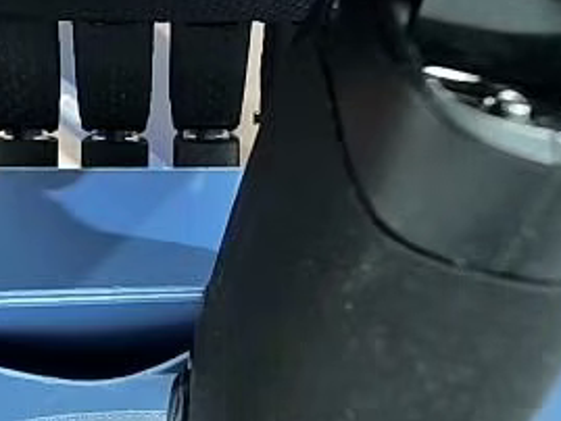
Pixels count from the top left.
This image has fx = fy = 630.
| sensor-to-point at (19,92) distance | 13.5 cm |
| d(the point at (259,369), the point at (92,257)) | 4.2 cm |
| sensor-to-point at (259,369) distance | 7.7 cm |
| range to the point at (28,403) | 10.9 cm |
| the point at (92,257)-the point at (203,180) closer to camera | the point at (92,257) |
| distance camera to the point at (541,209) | 5.9 cm |
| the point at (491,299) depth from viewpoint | 6.4 cm |
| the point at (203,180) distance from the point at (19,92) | 5.0 cm |
